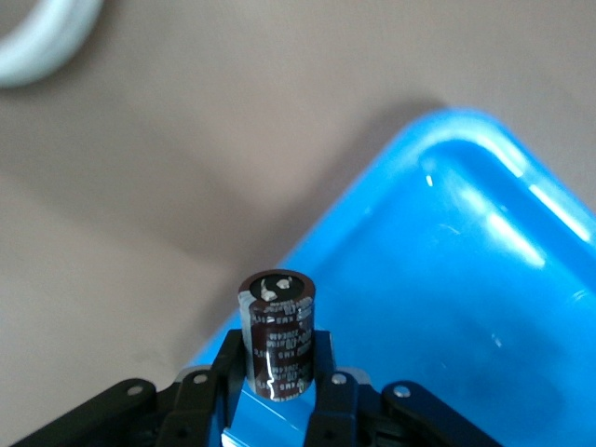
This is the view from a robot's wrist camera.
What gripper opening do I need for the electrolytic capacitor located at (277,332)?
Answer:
roughly 27mm
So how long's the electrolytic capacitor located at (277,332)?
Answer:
roughly 53mm
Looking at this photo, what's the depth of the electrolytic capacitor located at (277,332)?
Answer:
roughly 135mm
